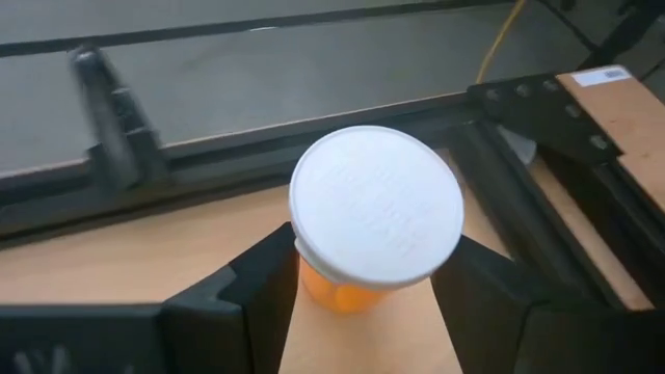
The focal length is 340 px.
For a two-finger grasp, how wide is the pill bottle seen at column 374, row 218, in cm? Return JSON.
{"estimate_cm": 4.4}
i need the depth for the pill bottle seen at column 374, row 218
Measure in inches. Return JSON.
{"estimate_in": 3.2}
